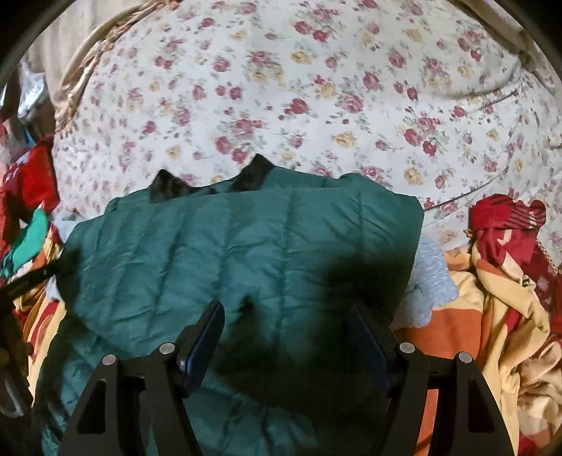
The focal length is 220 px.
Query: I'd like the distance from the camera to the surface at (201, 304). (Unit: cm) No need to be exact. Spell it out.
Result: fourteen centimetres
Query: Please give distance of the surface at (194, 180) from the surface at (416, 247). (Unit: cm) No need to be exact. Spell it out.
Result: twenty-nine centimetres
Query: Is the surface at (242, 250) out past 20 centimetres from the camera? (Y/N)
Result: N
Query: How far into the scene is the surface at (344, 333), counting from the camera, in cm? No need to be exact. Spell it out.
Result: thirteen centimetres
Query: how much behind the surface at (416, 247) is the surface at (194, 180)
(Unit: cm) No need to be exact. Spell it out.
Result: fourteen centimetres
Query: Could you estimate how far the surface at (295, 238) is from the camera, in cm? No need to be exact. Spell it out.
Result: sixteen centimetres
